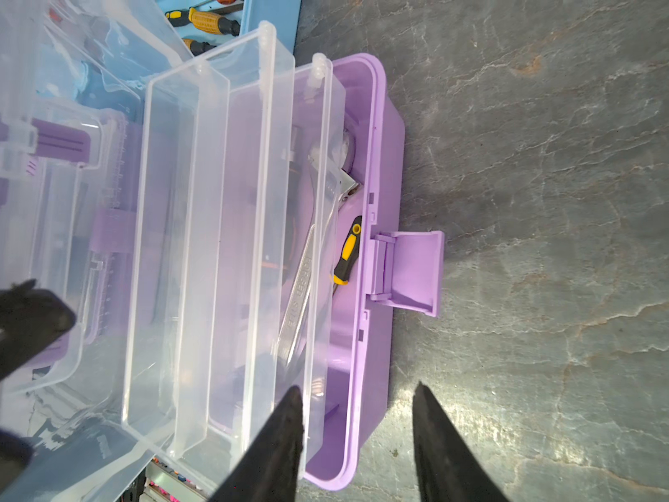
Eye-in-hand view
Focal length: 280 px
Point column 659, row 332: less than 2.6 in from camera?
A) Yes
B) No
B) No

How far away does point column 542, row 55 sit from the point where this was shot?
A) 8 in
B) 4 in
A) 8 in

Checking: how far is point column 518, row 353 from my camera right now?
A) 2 in
B) 5 in
C) 3 in
D) 8 in
D) 8 in

Which has more distance from the camera: point column 405, row 50 or point column 549, row 459?
A) point column 405, row 50
B) point column 549, row 459
A) point column 405, row 50

If I'm looking through this camera, how far away is point column 580, row 316?
A) 15 in
B) 7 in
B) 7 in

please estimate depth for point column 616, row 483
A) 10 in
B) 7 in
B) 7 in

How far off is point column 542, row 55 from point column 616, row 483?
A) 11 in
B) 4 in
C) 6 in
D) 2 in
A) 11 in

